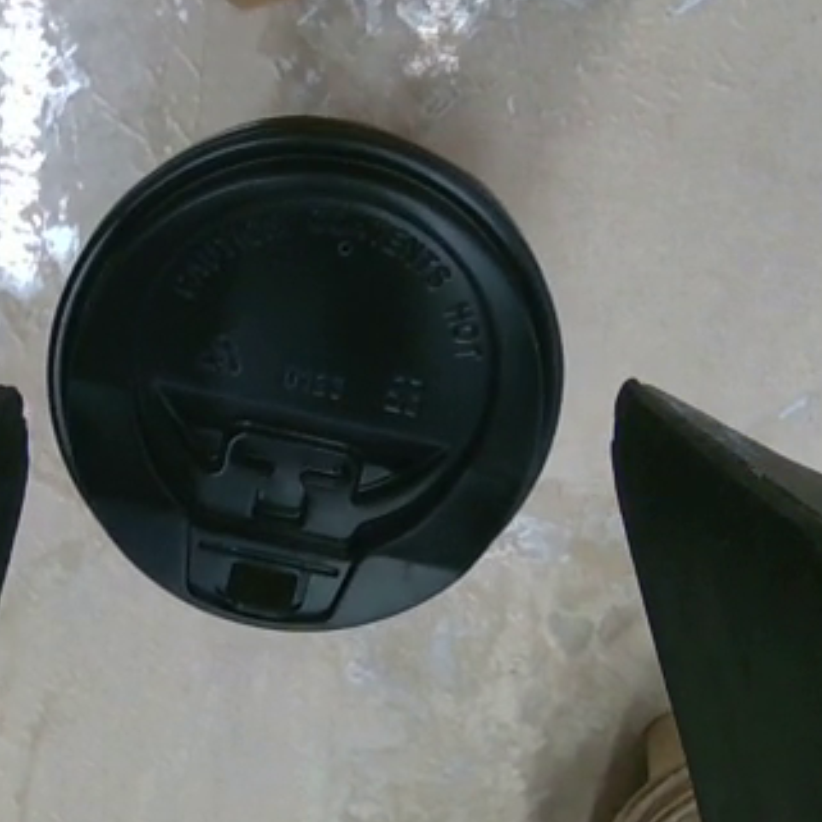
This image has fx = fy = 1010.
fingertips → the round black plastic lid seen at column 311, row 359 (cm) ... 1.7
